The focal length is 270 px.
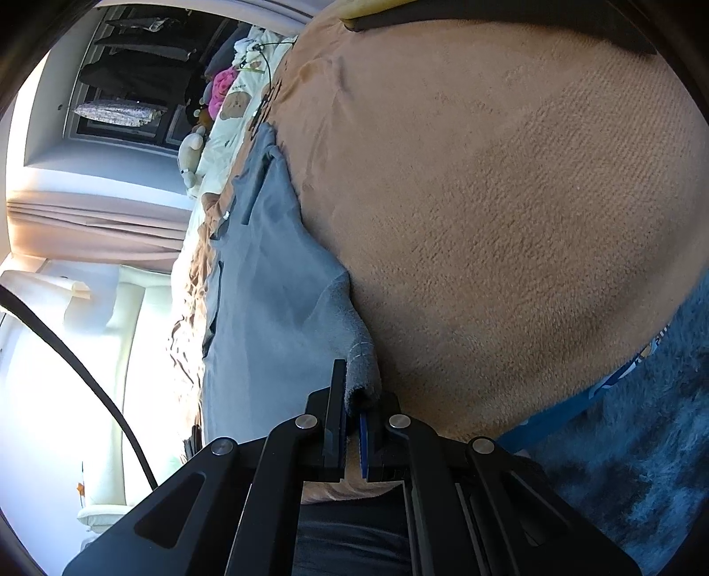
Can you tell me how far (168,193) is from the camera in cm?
150.7

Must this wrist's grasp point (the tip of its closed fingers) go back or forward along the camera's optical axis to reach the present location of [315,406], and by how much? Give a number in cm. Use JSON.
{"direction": "back", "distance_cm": 3.3}

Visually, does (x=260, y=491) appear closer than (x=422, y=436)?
Yes

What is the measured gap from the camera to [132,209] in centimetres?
140.2

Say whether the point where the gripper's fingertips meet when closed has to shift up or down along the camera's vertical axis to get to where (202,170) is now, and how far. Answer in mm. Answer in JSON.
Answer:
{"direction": "up", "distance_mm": 880}

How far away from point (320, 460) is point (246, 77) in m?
1.855

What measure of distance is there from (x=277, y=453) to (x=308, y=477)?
1.4 centimetres

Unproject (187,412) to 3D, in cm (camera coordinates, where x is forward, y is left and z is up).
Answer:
(96.2, 68.9, -47.0)

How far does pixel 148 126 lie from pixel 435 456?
9.497ft

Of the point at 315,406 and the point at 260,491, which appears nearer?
the point at 260,491

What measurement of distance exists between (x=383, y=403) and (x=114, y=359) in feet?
6.181

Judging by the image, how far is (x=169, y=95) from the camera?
47.64 inches

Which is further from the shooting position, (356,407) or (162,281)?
(162,281)

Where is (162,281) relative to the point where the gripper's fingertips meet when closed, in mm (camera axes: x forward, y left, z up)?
(1682, 1462, 178)

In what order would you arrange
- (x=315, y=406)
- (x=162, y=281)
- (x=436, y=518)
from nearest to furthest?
(x=436, y=518) < (x=315, y=406) < (x=162, y=281)

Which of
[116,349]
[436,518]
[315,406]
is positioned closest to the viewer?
[436,518]

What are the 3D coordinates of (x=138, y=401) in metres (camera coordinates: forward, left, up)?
(1.198, 1.231, -0.586)

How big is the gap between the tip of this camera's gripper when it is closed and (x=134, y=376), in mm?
1784

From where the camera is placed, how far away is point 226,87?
4.092 ft

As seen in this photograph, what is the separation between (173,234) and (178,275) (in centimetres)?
49.6

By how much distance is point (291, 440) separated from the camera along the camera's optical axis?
7.3 cm

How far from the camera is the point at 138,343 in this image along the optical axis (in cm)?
141.7

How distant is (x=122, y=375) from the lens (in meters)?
1.220

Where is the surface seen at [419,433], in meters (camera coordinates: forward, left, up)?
(0.075, -0.020, -0.040)

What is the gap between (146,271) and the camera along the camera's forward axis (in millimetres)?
1728

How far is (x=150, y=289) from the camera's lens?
172.3cm
